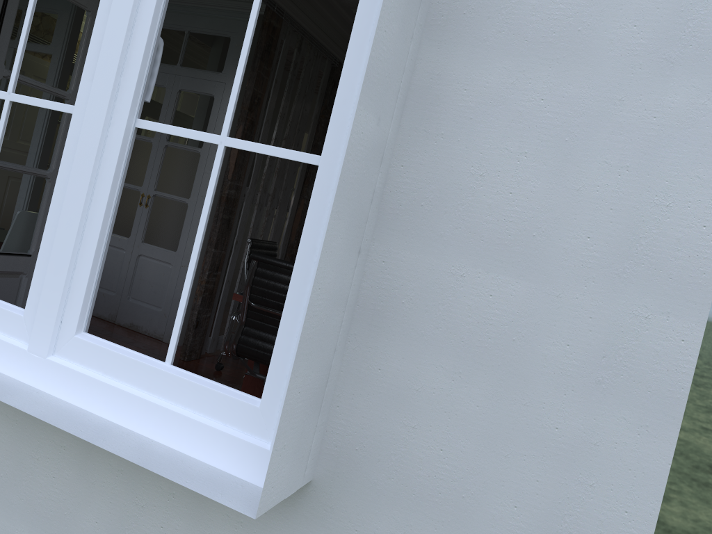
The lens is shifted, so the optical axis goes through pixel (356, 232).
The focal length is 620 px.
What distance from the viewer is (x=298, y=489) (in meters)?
1.36

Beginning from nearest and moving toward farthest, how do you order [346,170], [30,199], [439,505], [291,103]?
[346,170]
[439,505]
[30,199]
[291,103]

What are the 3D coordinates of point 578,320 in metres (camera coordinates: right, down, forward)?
(0.45, 0.18, 1.26)

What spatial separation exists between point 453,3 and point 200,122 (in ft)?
13.2

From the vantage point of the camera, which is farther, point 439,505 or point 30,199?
point 30,199

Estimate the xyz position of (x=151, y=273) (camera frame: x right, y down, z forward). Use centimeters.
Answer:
(-171, 34, 516)

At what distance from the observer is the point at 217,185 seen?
16.5ft

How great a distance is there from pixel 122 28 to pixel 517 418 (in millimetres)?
1333

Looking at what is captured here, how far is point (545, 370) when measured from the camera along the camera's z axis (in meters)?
1.27

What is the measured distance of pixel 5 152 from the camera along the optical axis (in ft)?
9.93

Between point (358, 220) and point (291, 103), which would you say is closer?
point (358, 220)

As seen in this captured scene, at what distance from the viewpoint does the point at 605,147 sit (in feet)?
4.15

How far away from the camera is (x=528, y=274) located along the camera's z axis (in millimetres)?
1299

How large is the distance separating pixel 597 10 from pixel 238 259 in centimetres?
682

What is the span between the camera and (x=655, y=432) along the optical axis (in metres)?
1.19

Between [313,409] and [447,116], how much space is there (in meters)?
0.71

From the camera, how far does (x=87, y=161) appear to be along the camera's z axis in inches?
62.0

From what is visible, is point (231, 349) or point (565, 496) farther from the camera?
point (231, 349)

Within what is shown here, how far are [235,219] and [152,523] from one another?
344cm

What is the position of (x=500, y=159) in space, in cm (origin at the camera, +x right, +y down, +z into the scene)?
(31, -16, 134)

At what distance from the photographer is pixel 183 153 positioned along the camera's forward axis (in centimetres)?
515

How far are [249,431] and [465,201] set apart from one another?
0.70m

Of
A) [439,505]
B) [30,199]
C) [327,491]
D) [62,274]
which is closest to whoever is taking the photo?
[439,505]
